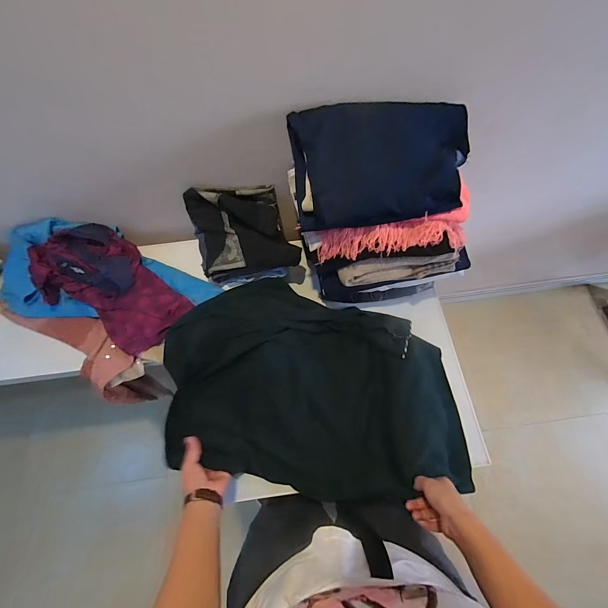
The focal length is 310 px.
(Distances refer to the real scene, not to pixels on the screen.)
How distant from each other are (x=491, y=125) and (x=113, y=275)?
179.6cm

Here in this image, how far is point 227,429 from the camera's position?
2.212 ft

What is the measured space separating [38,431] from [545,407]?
2292mm

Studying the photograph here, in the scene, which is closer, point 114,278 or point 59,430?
point 114,278

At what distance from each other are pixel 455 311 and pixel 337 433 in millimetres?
1163

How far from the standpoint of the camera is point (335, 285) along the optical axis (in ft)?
2.22

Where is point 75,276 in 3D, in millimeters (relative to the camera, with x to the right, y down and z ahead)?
(-518, -63, 698)

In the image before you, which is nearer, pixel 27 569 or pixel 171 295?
pixel 171 295

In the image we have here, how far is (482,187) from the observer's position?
1685 mm

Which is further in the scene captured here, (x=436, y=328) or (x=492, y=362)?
(x=492, y=362)

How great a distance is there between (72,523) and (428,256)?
1862 millimetres

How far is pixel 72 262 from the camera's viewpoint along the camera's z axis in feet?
2.25

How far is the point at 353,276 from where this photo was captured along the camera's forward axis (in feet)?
2.07

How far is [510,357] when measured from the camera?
4.871ft

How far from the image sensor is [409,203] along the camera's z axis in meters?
0.51

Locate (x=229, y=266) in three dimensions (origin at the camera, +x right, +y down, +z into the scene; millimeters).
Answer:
(-169, -84, 695)

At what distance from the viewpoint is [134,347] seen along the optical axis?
0.67 metres

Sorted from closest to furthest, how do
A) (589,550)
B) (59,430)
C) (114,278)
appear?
(114,278) < (589,550) < (59,430)

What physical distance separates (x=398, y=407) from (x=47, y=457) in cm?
165.9

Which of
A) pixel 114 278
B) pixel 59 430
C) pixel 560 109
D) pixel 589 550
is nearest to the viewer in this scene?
pixel 114 278

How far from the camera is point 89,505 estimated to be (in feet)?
4.84

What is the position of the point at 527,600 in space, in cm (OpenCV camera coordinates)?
(27.4, 36.4, 37.9)

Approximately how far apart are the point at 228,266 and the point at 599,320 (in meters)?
1.85
